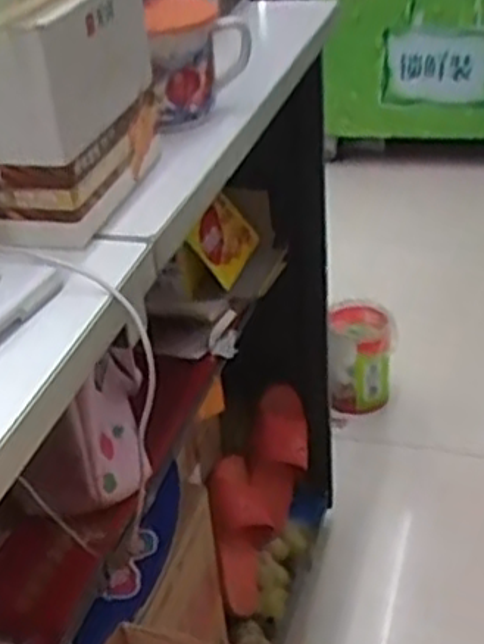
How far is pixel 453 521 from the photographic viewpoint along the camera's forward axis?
1583 mm

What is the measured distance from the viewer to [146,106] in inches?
26.67

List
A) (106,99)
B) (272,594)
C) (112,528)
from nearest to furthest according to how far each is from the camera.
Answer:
1. (106,99)
2. (112,528)
3. (272,594)

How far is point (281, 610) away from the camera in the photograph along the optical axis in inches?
51.93

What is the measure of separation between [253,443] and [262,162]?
0.47m

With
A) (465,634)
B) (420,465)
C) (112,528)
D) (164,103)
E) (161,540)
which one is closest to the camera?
(164,103)

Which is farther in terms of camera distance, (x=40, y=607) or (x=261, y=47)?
(x=261, y=47)

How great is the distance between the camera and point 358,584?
5.097ft

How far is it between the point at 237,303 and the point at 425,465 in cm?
86.1

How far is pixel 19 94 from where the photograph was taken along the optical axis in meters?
0.53

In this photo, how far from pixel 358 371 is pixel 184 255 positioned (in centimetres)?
95.5

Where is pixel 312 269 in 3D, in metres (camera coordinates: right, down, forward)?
(0.111, -0.080, 1.381)

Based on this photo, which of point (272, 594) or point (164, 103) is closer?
point (164, 103)

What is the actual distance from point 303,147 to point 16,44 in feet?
2.42

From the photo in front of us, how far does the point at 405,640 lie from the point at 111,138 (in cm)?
120.3

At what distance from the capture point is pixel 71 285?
0.54 metres

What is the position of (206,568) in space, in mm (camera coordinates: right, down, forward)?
(-48, 335, 1165)

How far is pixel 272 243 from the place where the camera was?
1.36m

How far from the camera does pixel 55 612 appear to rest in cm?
76.2

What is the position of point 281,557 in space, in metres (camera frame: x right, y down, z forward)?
(0.067, 0.396, 1.438)

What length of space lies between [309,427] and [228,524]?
27.1 centimetres

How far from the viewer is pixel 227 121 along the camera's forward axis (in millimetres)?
787

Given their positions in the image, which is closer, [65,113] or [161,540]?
[65,113]
